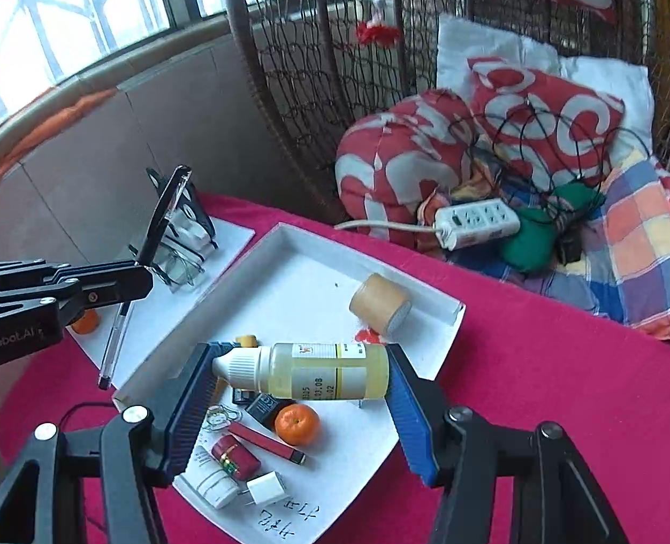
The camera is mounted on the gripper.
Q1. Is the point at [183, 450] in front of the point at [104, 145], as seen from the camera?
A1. yes

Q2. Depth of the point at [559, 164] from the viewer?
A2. around 543 mm

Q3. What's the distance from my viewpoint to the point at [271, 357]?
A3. around 106 mm

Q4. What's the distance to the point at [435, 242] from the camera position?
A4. around 446 mm

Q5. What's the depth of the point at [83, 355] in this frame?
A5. around 350 mm

